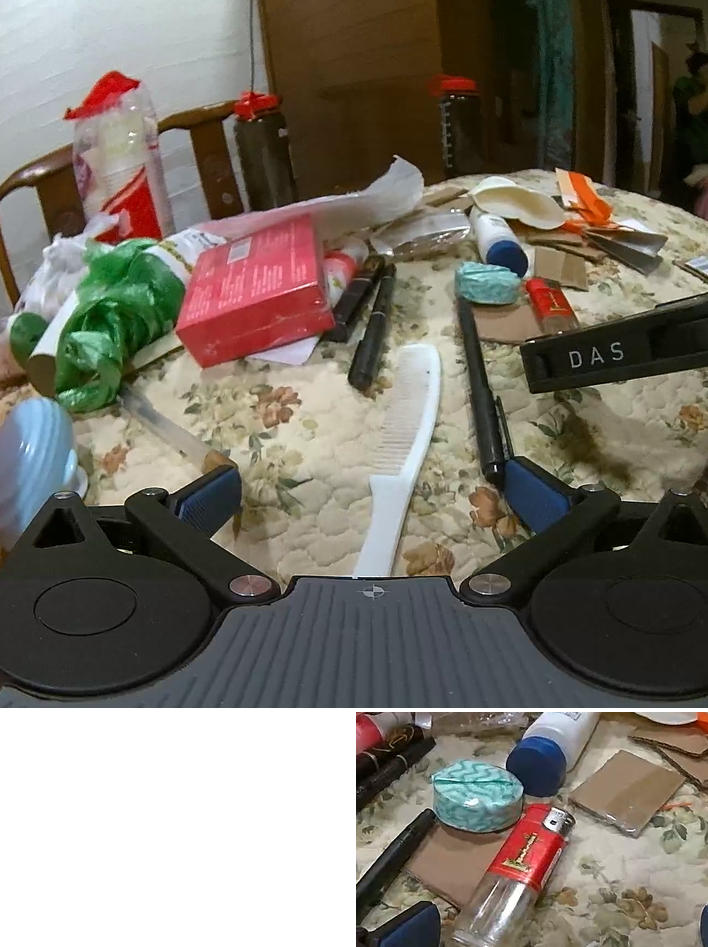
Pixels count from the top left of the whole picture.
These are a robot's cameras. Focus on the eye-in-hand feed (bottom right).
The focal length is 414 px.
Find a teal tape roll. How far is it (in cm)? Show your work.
Location: (476, 794)
Edge pixels: (433, 796), (523, 796)
Apparent size = 523 - 433 = 90 px
Real size ≈ 4.5 cm
Distance from the camera = focal length × real size / apparent size = 414 × 4.5 / 90 = 20.7 cm
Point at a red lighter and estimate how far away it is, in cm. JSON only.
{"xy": [520, 873], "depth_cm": 16.4}
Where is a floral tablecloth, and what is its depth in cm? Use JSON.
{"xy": [616, 890], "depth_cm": 17.3}
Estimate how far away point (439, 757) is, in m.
0.255
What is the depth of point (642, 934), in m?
0.156
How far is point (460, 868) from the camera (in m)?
0.177
